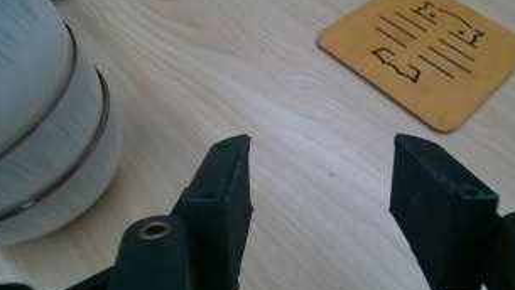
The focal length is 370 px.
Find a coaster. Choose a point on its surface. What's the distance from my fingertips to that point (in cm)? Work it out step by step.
Where the fingertips would meet: pixel (320, 159), depth: about 11.2 cm
Coaster: pixel (428, 49), depth: about 31.3 cm
Ahead = object depth - fingertip depth = 31.3 - 11.2 = 20.1 cm
Right of the fingertips: about 10.8 cm
Down from the fingertips: about -8.2 cm
Total distance = sqrt(ahead^2 + right^2 + down^2) = sqrt(20.1^2 + 10.8^2 + (-8.2)^2) = 24.2 cm
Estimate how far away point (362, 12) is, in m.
0.340
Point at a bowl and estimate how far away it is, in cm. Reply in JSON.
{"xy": [19, 176], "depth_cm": 16.0}
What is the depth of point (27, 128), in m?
0.153
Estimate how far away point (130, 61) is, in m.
0.307
